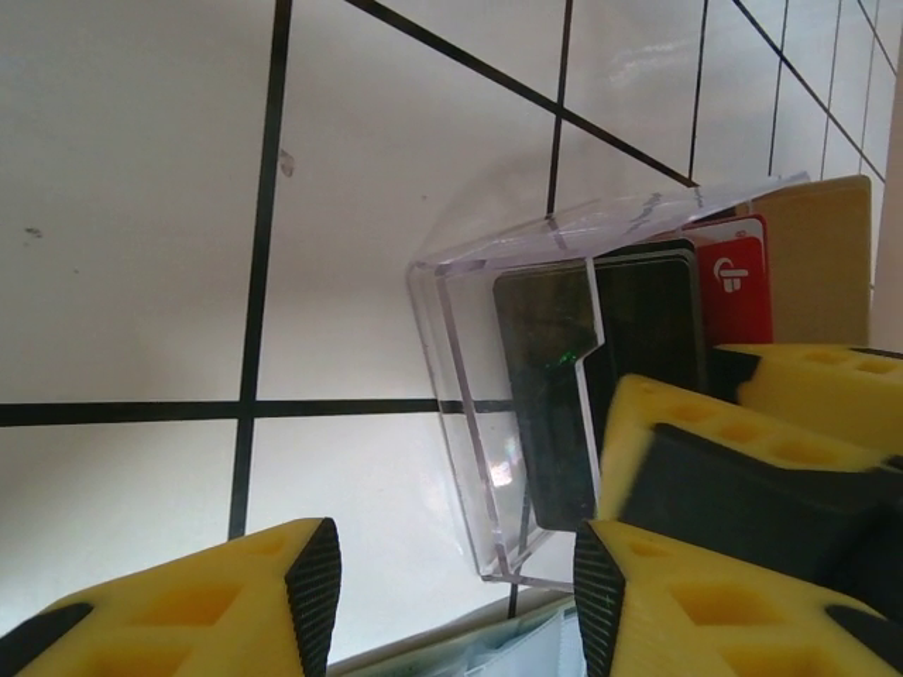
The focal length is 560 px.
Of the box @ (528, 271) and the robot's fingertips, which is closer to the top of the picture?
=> The box @ (528, 271)
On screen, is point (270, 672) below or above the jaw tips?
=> Below
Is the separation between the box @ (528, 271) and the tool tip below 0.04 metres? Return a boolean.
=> False
